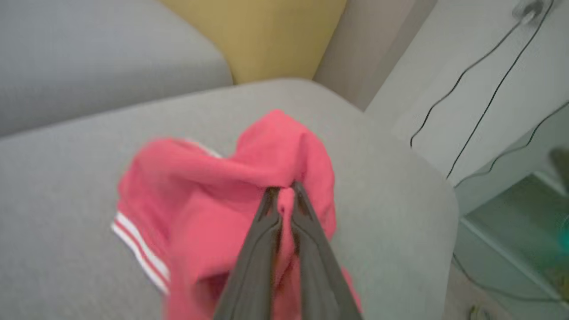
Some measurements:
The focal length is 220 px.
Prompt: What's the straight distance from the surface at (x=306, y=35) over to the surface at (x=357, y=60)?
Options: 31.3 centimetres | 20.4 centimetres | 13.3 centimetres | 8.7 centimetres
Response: 20.4 centimetres

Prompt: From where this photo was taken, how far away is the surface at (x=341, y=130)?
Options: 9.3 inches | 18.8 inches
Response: 18.8 inches

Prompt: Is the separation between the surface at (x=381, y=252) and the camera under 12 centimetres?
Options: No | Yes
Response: No

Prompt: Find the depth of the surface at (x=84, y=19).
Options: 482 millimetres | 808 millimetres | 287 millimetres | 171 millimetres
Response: 482 millimetres

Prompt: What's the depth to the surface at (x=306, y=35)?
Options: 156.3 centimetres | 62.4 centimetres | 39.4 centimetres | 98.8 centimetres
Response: 62.4 centimetres

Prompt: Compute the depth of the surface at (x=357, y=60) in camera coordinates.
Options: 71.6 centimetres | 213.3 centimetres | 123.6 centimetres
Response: 71.6 centimetres

